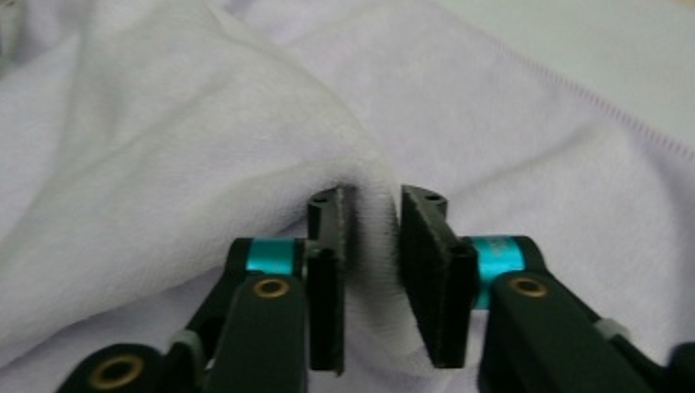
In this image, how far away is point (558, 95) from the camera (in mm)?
210

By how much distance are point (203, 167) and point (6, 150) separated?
98mm

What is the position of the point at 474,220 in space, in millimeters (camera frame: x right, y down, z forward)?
(51, 10, 168)

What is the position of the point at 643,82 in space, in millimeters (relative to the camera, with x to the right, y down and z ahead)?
(149, -58, 215)

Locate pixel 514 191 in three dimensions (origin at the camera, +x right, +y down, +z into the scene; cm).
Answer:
(7.0, -0.2, 17.5)

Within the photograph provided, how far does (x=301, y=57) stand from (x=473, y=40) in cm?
9.7

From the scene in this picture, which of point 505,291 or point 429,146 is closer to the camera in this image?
point 505,291

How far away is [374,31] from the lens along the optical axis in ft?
0.793

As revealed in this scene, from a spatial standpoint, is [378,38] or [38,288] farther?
[378,38]

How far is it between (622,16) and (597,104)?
83mm

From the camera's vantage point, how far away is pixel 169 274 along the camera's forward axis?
4.12 inches

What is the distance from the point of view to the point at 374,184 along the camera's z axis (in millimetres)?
105

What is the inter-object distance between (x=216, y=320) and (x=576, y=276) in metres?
0.138

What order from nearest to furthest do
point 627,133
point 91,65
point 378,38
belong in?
point 91,65
point 627,133
point 378,38

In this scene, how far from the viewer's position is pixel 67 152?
143 mm

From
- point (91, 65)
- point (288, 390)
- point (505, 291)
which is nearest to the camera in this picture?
point (288, 390)

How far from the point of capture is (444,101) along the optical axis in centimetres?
20.7

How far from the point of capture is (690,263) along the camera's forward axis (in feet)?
0.520

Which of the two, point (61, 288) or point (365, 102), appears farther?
point (365, 102)

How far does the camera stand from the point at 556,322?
0.201 ft

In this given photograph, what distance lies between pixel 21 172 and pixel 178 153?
7.8cm

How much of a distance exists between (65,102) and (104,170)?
0.063 metres

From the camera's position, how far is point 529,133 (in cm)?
19.5
